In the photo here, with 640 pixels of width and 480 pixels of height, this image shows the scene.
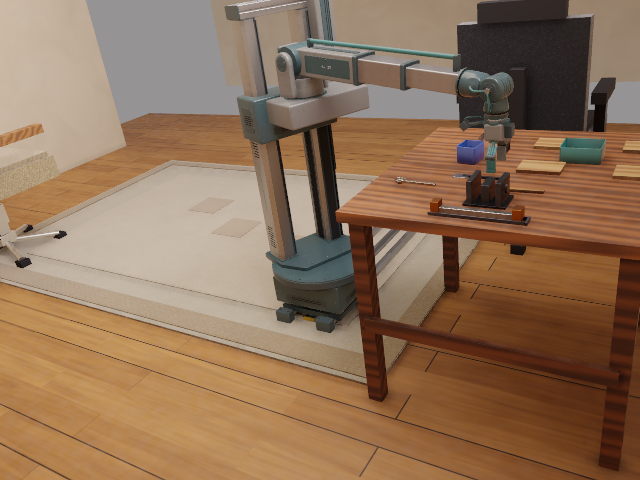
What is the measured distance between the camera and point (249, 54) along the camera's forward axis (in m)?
2.150

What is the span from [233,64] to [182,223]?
451.2 cm

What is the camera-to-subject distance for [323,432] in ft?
6.334

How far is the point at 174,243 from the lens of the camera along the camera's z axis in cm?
338.3

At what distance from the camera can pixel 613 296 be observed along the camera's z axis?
2405mm

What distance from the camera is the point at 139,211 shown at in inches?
154.49

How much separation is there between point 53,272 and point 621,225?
9.451 ft

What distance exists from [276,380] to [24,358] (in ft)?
3.846

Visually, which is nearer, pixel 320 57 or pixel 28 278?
pixel 320 57

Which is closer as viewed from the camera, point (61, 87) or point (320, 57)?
point (320, 57)

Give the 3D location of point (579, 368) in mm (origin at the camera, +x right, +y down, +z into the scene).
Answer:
(683, 338, 1552)

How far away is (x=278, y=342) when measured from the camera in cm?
237.9

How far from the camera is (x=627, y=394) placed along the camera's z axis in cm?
152.9

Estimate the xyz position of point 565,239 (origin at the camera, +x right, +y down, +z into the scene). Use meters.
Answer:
(0.586, -0.001, 1.407)

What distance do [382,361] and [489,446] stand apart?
420mm

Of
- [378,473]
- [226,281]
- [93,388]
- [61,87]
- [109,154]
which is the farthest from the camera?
[109,154]

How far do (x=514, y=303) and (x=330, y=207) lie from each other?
87.0cm

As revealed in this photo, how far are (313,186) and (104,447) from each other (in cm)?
129.4

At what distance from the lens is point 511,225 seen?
4.930 ft

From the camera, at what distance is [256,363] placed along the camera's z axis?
2.310 metres

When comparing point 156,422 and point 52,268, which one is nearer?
point 156,422

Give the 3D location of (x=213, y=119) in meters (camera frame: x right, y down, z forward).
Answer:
(-1.113, -1.259, 6.156)

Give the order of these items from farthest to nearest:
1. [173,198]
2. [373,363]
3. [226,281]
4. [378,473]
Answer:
[173,198] → [226,281] → [373,363] → [378,473]
